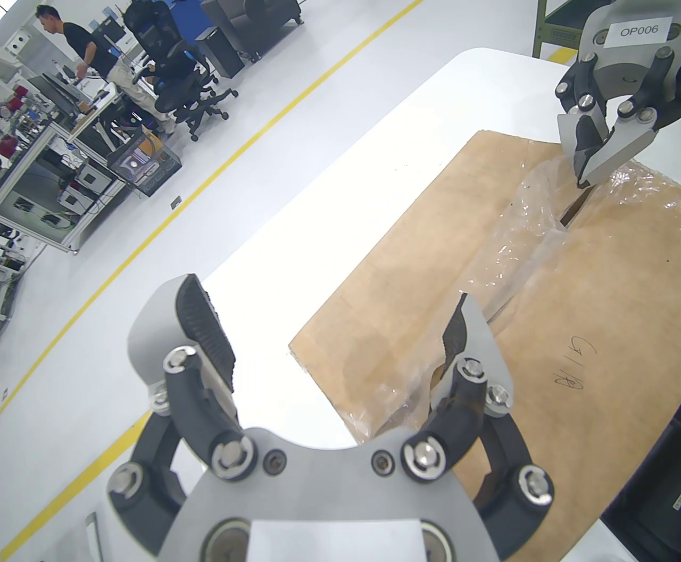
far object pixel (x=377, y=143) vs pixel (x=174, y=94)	pixel (x=174, y=94)
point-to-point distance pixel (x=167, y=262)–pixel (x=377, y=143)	1.86 meters
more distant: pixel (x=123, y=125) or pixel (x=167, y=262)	pixel (x=123, y=125)
